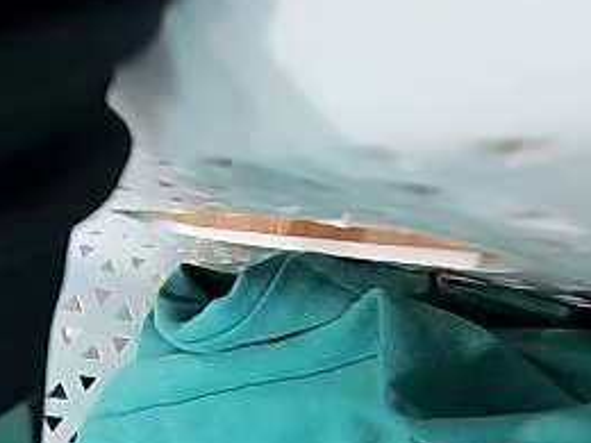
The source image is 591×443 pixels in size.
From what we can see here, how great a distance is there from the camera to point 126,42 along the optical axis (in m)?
0.064

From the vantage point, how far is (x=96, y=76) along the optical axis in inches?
2.52

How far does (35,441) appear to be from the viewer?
10.8cm

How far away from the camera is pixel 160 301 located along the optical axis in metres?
0.191

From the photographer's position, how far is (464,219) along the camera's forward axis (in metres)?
0.076

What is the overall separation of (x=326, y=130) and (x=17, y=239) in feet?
0.098

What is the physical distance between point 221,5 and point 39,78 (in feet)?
0.050

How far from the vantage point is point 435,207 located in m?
0.073

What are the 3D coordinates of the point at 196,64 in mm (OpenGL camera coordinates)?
(-9, 14, -67)

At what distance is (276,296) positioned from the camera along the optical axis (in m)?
0.157

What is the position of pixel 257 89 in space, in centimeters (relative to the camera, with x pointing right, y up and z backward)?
(-0.3, 1.1, -6.4)

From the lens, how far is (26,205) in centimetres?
6.5

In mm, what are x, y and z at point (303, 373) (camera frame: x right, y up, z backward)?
(2, -31, -143)

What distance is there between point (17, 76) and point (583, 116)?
40 mm

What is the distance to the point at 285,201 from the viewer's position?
9.2 centimetres

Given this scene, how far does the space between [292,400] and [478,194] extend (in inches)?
3.42
